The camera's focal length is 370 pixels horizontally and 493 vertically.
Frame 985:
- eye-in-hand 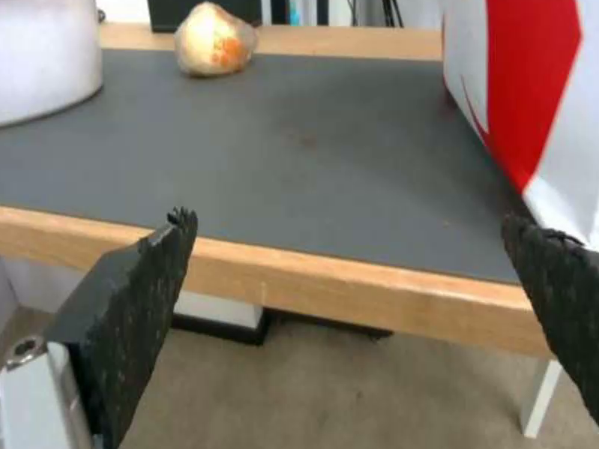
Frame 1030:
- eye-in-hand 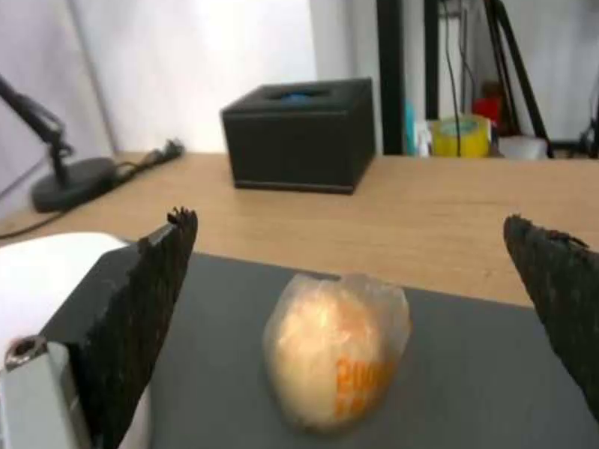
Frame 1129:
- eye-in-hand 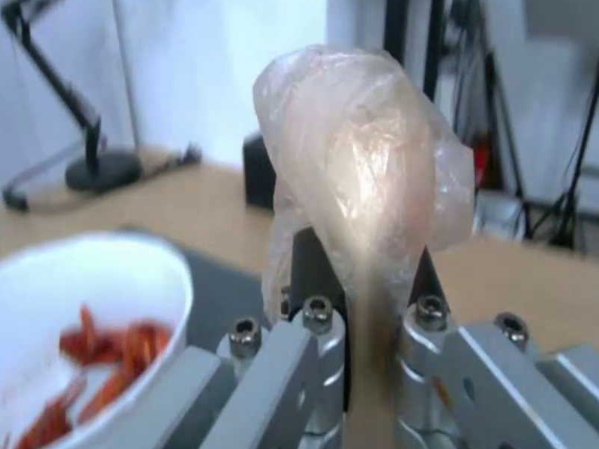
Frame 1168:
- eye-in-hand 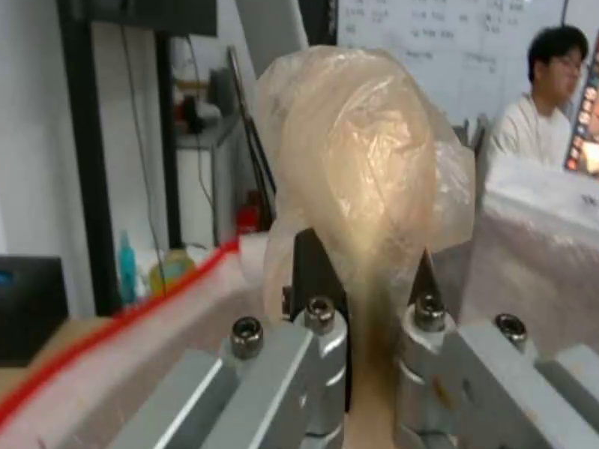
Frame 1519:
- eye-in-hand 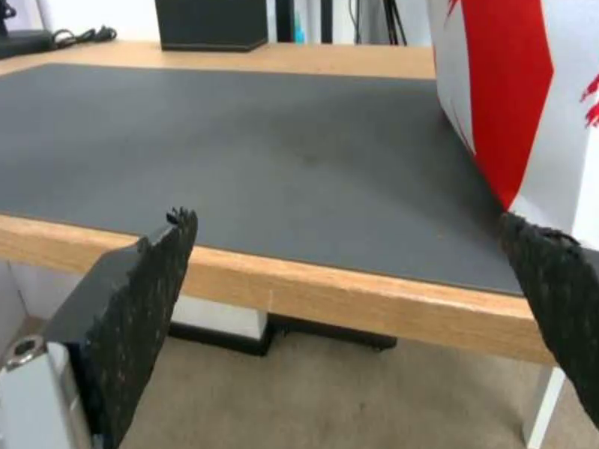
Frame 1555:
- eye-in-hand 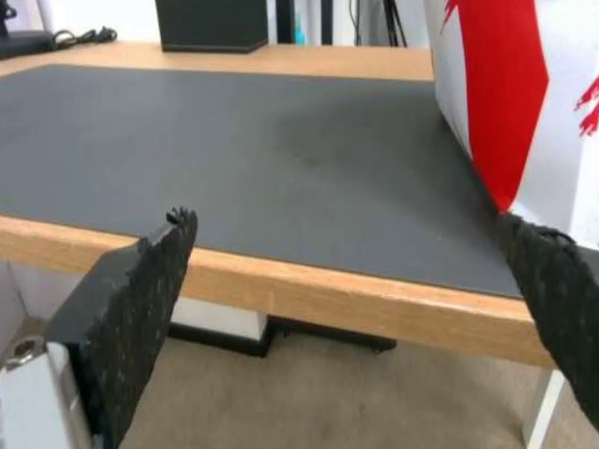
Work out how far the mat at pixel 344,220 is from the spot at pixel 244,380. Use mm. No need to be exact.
998 millimeters.
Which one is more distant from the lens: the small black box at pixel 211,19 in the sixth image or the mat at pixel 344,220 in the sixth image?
The small black box.
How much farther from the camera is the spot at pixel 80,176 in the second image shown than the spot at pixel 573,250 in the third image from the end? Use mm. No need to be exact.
440 millimeters.
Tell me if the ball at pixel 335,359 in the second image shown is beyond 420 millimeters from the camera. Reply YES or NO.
NO.
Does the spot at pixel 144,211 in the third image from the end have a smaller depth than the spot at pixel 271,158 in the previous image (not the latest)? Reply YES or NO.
NO.
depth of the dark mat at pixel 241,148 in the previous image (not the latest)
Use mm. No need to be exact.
368 millimeters.
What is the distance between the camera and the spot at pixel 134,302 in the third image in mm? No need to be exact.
403 millimeters.
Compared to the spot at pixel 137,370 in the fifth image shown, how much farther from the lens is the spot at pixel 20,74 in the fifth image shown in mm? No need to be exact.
563 millimeters.
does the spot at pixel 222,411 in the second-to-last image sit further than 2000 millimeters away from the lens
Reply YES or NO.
NO.
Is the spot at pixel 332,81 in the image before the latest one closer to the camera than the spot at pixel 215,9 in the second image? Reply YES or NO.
YES.
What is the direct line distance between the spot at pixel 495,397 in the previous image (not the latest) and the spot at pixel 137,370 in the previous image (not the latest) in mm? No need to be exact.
1212 millimeters.
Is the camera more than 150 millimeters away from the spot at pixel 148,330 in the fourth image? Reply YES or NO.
YES.
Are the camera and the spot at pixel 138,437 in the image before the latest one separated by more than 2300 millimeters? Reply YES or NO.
NO.
